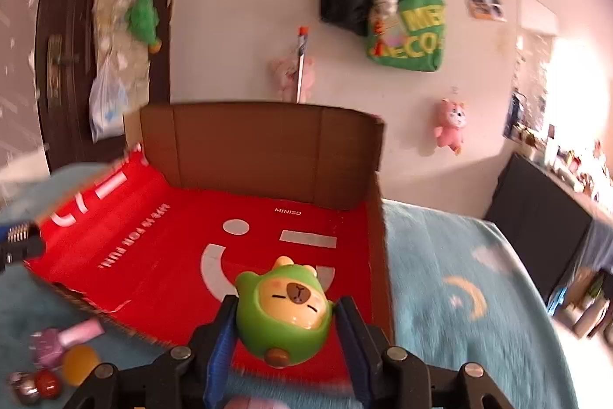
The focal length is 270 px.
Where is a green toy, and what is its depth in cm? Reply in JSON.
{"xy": [285, 310], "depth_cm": 9.6}
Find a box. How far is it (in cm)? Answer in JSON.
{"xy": [317, 156], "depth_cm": 32.7}
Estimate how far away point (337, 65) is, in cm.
99.4
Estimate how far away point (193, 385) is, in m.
0.06
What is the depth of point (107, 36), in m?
0.62
